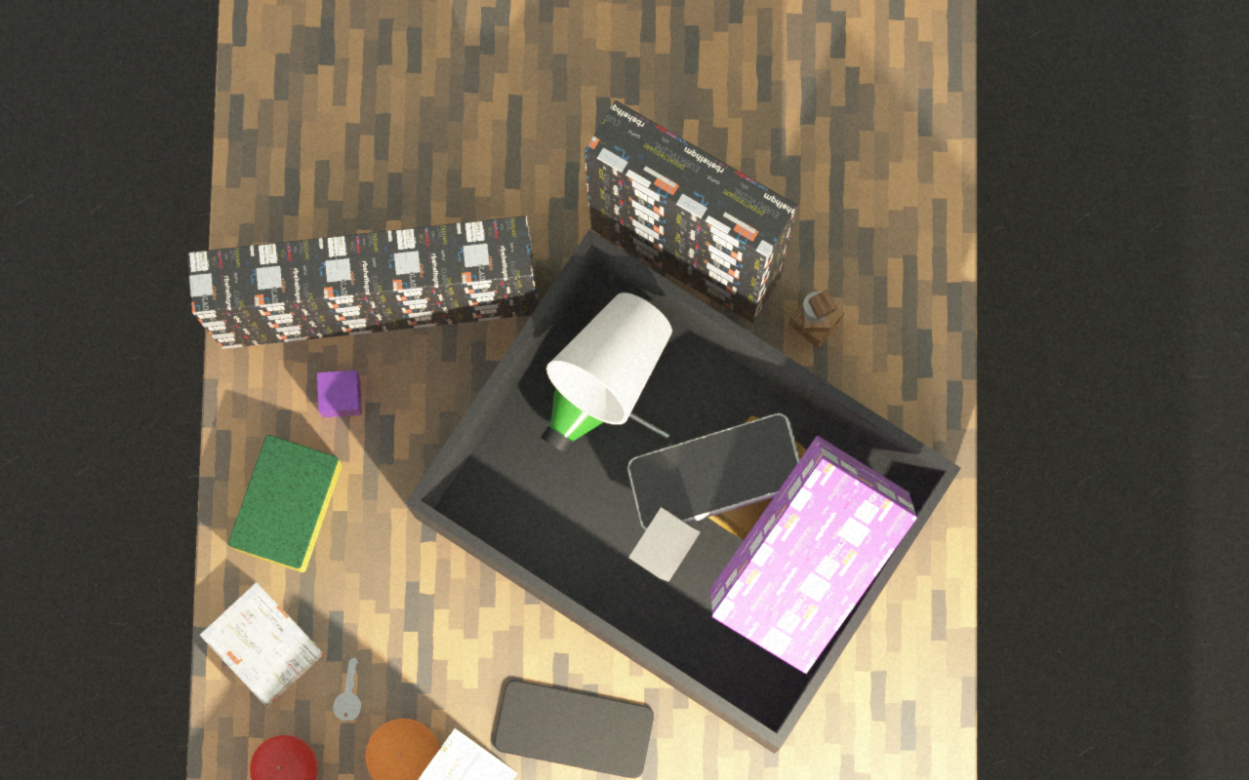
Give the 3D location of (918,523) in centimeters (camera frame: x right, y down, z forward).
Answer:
(26.3, 11.9, 263.4)

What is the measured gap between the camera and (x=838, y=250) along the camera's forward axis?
2796mm

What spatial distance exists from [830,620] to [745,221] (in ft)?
1.209

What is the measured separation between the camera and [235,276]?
2.604 metres

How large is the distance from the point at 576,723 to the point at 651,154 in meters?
0.562

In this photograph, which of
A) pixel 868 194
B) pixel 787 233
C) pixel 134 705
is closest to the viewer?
pixel 787 233

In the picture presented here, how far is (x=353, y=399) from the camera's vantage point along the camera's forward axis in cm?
274.0

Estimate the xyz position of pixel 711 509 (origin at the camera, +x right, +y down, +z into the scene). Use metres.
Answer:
(0.079, 0.108, 2.658)

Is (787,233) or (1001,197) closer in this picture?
(787,233)

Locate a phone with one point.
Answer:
(715, 471)

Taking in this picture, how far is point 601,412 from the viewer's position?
8.763 feet

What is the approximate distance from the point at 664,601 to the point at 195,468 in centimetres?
108.0

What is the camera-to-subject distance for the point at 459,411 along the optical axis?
2.774m

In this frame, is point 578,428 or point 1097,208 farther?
point 1097,208

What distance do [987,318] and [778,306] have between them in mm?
941

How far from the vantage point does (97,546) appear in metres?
3.640

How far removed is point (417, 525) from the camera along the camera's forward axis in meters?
2.758

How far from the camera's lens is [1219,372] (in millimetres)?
3665
